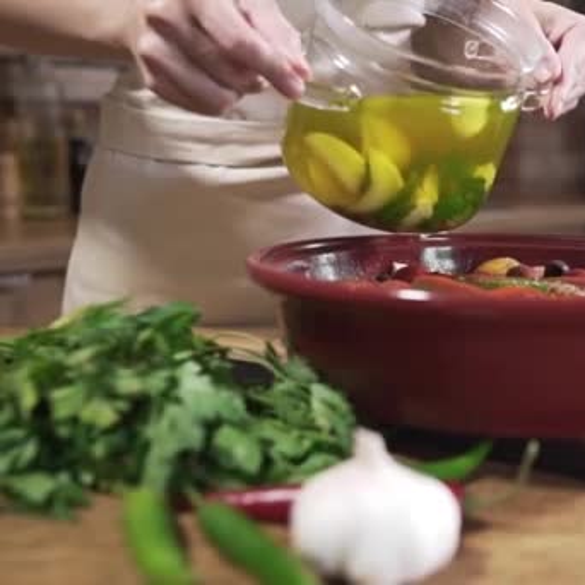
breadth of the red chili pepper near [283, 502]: 0.015 m
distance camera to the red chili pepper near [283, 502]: 0.799 m
